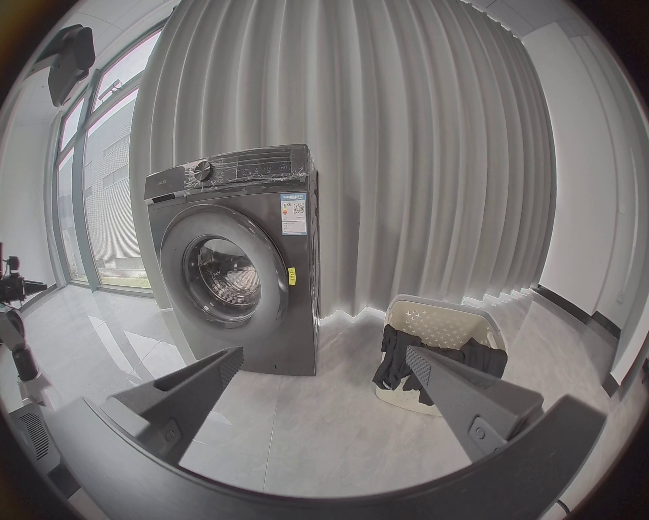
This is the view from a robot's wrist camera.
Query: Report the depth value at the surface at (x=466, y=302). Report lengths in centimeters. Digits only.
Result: 112.4
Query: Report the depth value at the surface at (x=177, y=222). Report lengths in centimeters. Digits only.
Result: 42.3
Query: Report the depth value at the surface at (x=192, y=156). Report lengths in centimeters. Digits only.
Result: 75.5
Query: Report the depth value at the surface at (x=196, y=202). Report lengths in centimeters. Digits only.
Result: 43.6
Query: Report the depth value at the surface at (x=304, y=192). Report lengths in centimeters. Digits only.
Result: 43.4
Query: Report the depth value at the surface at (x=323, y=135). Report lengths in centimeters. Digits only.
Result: 73.6
